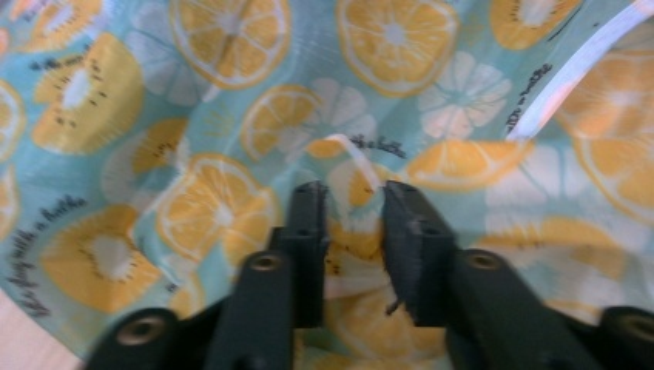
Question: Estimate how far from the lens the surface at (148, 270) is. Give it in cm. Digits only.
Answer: 13.7

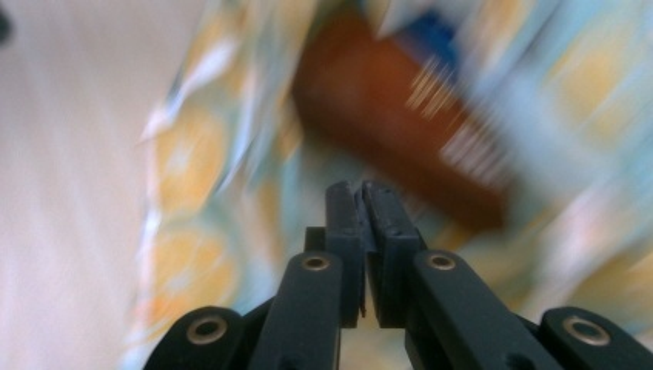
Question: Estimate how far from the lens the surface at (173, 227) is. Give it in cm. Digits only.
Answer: 17.4

